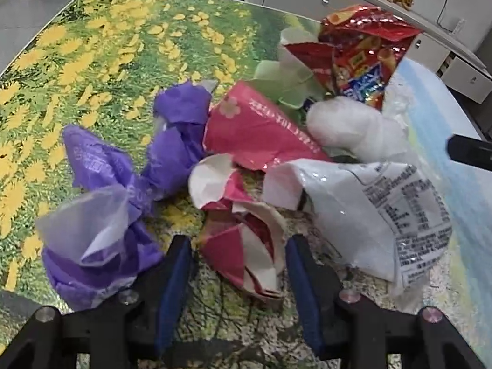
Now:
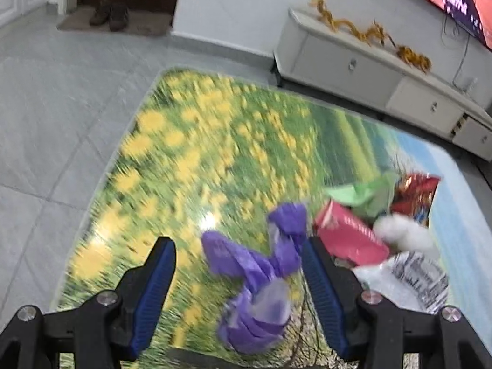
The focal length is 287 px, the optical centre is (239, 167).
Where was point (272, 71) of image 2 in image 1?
hidden
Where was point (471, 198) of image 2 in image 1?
[464, 119]
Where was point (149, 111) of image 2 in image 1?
[53, 27]
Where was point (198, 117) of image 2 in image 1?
[105, 23]
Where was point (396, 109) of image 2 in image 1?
hidden
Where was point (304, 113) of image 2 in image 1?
[243, 13]
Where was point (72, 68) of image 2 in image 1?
[33, 32]
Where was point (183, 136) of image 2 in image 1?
[80, 42]
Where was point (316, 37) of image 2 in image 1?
out of view
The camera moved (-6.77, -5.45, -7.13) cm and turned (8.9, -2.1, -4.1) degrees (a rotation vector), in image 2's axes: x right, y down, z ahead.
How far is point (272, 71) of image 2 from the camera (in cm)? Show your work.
Same point in image 1: hidden, so can't triangulate
Depth by eye ≈ 160.5 cm
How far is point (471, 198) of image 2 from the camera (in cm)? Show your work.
Same point in image 1: (464, 119)
Lens distortion: too large to triangulate
Depth by eye ≈ 39.8 cm
